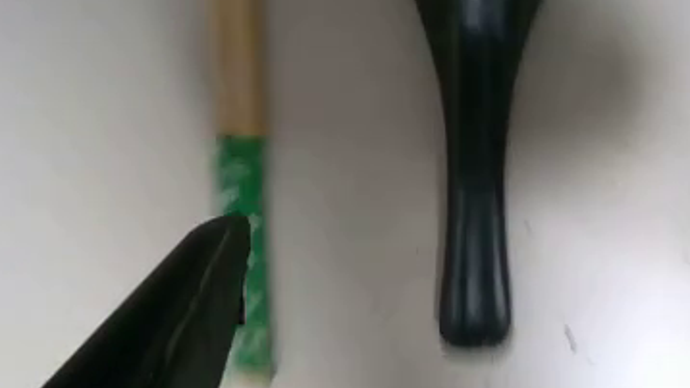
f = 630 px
Distance of the chopsticks at pixel (239,159) from the lens (mm)?
Answer:
177 millimetres
From the camera, how far is the spot at pixel (583,136) (mm)?
Answer:
165 millimetres
How far is the black spoon at pixel (477,159) from me, looking through this camera (mm)?
Answer:
162 millimetres
Depth reading at the spot at pixel (610,228) (mm)?
Answer:
168 millimetres
Please verify whether the lens is less than 300 millimetres from the spot at pixel (197,78). Yes or no?
Answer:
yes
What's the depth to the spot at pixel (363,2) (mm)?
Answer:
170 millimetres
